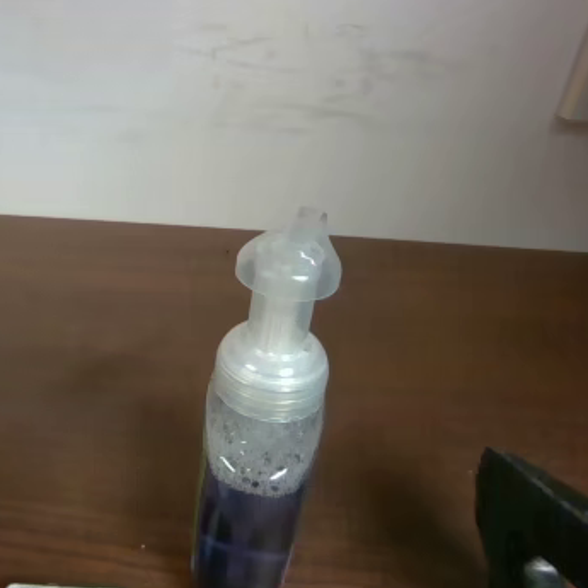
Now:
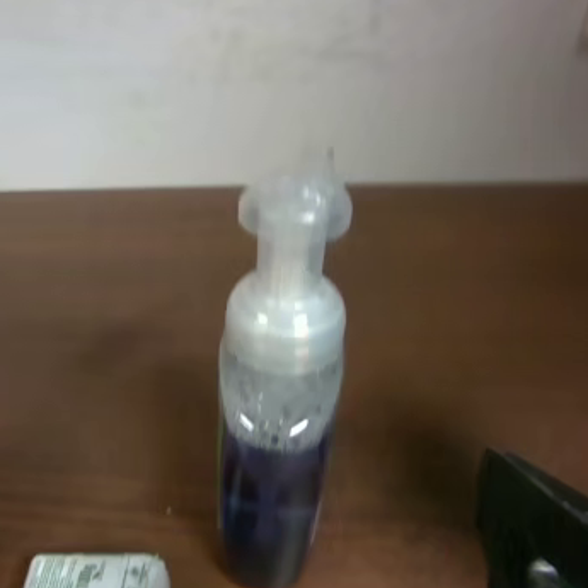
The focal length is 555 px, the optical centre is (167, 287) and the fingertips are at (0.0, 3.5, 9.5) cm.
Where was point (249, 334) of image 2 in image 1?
[237, 381]
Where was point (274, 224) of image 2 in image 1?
[268, 281]
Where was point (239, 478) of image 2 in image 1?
[216, 518]
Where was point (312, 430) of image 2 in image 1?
[291, 477]
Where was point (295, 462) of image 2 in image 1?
[272, 507]
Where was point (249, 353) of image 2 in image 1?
[236, 399]
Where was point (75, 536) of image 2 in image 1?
[49, 566]
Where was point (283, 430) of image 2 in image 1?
[264, 475]
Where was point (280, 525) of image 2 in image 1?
[252, 568]
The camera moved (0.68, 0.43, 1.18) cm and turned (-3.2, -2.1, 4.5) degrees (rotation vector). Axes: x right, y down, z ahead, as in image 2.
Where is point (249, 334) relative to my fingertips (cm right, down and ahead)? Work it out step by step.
In image 1: (237, 381)
Lens distortion: small
With the camera's turn undone = (237, 381) rotated by (3.2, 2.1, -4.5) degrees = (263, 343)
Shift in x = 263 - 249 = 14 px
Pixels from centre = 263 - 167 = 96 px
Depth = (focal length · move right - pixels from centre · move ahead) / shift = (555 · 0.68 - 96 · 1.18) / 14 = (377.4 - 113.28) / 14 = 264.12 / 14 = 18.9 cm
Right of the camera = (x - centre x) · depth / focal length = (249 - 167) · 18.9 / 555 = 2.8 cm
Down from the camera = (y - centre y) · depth / focal length = (334 - 287) · 18.9 / 555 = 1.6 cm
Offset = (right, down, depth) - fingertips = (2.8, 1.6, 18.9) - (0.0, 3.5, 9.5) = (2.8, -1.9, 9.4) cm
Between the fingers? no
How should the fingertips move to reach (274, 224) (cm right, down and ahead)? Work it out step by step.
In image 1: (268, 281)
Lens distortion: small
With the camera's turn undone = (268, 281) rotated by (3.2, 2.1, -4.5) degrees = (287, 241)
Shift in y = 241 - 224 = 17 px
Pixels from centre = 241 - 287 = -46 px
Depth = (focal length · move down - pixels from centre · move ahead) / shift = (555 · 0.43 - (-46) · 1.18) / 17 = (238.65 - (-54.28)) / 17 = 292.93 / 17 = 17.2 cm
Right of the camera = (x - centre x) · depth / focal length = (274 - 167) · 17.2 / 555 = 3.3 cm
Down from the camera = (y - centre y) · depth / focal length = (224 - 287) · 17.2 / 555 = -2.0 cm
Offset = (right, down, depth) - fingertips = (3.3, -2.0, 17.2) - (0.0, 3.5, 9.5) = (3.3, -5.5, 7.7) cm
Between the fingers? no
